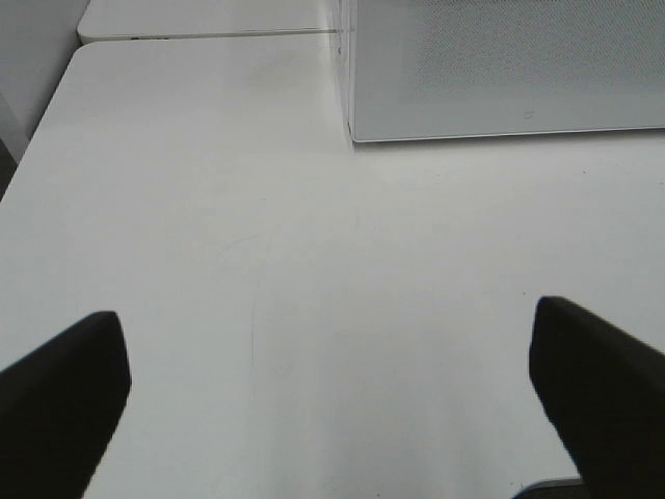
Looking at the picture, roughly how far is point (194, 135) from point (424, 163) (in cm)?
25.0

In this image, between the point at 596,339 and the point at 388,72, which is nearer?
the point at 596,339

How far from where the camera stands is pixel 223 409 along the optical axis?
36.3cm

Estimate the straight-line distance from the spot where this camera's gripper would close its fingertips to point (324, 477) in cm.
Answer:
25.0

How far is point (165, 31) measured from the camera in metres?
0.70

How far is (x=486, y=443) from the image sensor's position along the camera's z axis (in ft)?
1.14

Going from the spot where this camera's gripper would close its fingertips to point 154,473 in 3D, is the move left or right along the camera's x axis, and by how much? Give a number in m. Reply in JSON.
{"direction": "left", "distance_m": 0.115}

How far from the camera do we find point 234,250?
457 mm

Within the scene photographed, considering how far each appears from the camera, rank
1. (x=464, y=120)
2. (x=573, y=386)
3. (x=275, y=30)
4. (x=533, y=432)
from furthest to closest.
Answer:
(x=275, y=30) → (x=464, y=120) → (x=533, y=432) → (x=573, y=386)

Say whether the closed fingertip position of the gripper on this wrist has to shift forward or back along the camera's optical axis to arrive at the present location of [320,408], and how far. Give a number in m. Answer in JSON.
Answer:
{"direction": "forward", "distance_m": 0.243}

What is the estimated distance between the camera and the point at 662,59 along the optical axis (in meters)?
0.47

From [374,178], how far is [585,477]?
422 millimetres

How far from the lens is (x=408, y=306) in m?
0.42

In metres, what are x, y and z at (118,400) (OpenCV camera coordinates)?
(-0.048, 0.039, 0.117)

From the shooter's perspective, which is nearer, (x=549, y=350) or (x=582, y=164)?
(x=549, y=350)

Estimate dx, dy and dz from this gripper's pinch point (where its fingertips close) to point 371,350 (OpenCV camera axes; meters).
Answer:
(0.031, 0.063, 0.271)

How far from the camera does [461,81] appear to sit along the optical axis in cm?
48.0

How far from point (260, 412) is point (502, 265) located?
233mm

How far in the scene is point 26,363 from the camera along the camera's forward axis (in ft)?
0.31

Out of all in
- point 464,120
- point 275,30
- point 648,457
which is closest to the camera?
point 648,457

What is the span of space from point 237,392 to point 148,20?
0.57 metres

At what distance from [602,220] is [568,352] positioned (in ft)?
1.37

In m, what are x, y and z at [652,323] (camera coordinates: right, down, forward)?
(0.250, 0.075, 0.403)

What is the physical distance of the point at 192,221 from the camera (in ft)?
1.57

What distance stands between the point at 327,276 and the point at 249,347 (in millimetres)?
89

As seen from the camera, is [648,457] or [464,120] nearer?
[648,457]

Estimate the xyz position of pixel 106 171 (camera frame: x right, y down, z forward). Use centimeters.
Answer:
(-22.8, -5.7, 52.6)
